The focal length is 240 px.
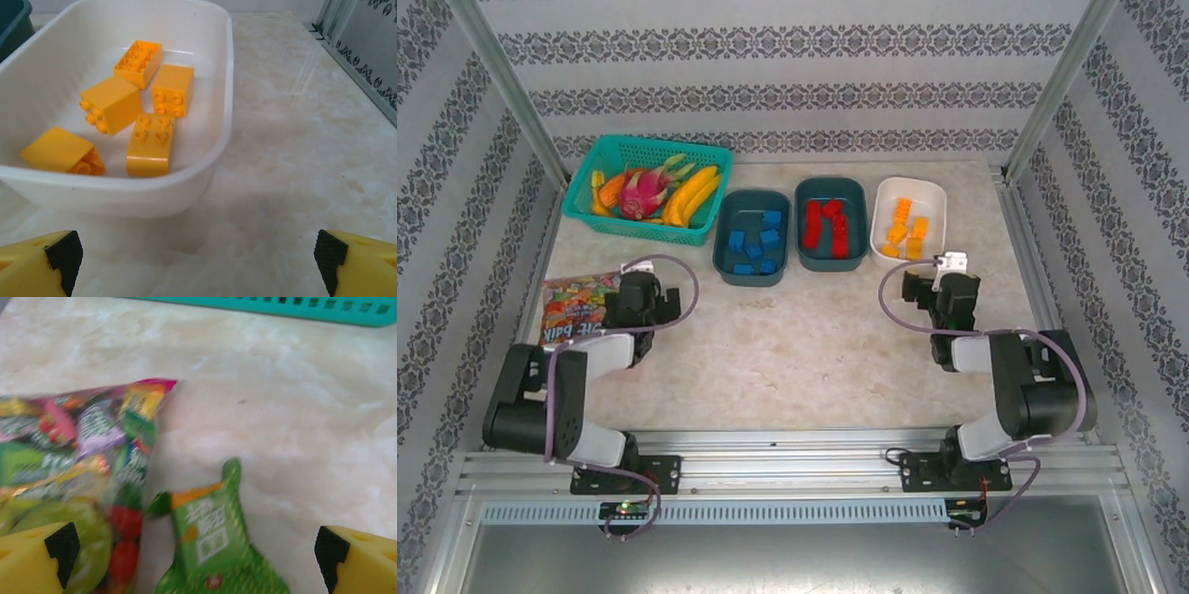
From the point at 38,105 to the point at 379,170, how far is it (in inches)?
11.91

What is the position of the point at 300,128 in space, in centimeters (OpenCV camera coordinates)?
(10.0, -2.2, 23.9)

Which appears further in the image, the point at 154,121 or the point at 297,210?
the point at 154,121

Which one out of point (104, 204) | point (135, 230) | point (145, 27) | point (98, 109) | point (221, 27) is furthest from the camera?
point (145, 27)

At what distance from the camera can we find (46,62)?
0.217 m

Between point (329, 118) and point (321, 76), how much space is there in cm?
7.8

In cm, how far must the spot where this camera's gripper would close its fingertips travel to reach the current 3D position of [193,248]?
7.4

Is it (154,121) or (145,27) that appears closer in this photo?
(154,121)

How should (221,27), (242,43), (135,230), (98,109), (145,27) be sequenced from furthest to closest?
(242,43) > (145,27) > (221,27) > (98,109) > (135,230)

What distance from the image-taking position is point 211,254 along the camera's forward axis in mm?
159

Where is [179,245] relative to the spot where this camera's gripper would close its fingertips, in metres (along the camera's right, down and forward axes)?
(-0.014, 0.027, 0.069)

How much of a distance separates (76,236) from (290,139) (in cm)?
19.7

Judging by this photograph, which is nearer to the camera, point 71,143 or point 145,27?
point 71,143

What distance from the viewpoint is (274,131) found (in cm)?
23.4

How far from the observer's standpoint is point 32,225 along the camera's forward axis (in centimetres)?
16.5

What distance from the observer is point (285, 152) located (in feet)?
0.716

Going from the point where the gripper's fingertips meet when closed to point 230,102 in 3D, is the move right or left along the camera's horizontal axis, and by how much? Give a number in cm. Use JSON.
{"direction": "right", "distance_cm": 2.0}

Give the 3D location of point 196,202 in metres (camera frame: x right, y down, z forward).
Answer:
(-0.001, 0.039, 0.183)

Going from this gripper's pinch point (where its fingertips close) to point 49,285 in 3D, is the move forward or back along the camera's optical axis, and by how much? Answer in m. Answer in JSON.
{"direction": "back", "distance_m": 0.019}

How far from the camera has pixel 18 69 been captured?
0.187 metres

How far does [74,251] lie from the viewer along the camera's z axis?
0.088 m

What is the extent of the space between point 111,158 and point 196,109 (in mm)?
95

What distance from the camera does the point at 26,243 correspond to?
78 millimetres

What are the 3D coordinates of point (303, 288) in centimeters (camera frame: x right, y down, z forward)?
(6.4, 8.5, 14.8)

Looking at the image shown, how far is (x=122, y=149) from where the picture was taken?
20.9cm

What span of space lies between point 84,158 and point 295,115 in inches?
7.92

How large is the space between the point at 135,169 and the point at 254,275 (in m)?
0.111
